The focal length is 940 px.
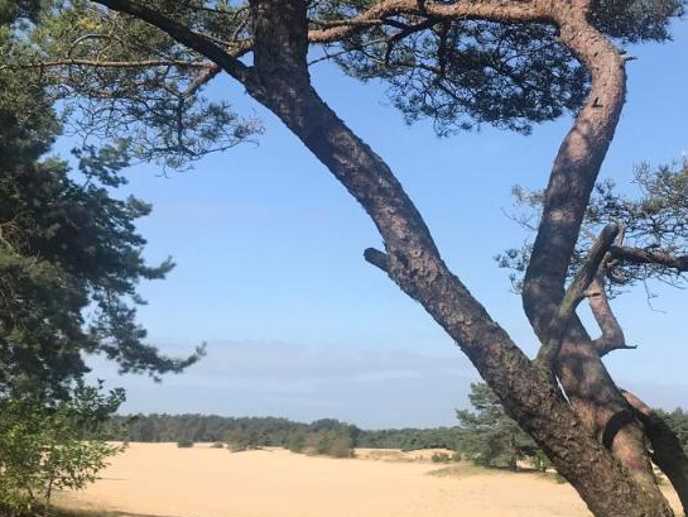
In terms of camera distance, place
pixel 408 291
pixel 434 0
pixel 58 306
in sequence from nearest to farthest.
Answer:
pixel 408 291, pixel 434 0, pixel 58 306

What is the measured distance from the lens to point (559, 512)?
110ft

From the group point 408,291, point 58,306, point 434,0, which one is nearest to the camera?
point 408,291

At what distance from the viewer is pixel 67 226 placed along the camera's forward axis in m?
16.6

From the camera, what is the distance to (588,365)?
13.2 ft

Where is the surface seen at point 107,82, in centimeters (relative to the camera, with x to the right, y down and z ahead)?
(-185, -139, 783)

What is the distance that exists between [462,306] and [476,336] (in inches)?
5.4

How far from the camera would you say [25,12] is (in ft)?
34.6

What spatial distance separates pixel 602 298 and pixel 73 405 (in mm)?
5524

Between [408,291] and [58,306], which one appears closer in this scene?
[408,291]

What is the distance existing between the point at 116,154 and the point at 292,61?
5.63m

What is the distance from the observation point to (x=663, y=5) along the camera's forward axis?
7.76 m

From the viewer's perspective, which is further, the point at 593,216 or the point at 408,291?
the point at 593,216

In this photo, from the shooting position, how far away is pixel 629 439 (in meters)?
3.83

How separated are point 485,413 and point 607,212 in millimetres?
46571

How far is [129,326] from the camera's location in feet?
60.0

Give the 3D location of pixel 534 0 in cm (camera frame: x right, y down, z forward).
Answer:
(111, -149, 544)

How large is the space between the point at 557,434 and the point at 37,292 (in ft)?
42.0

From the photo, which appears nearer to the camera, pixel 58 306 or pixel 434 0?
pixel 434 0

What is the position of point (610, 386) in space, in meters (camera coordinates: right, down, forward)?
(1.17, 0.56, 4.00)

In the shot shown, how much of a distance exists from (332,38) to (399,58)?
1375mm

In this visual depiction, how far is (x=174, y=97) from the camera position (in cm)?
786

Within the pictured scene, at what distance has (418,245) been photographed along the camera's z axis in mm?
3643
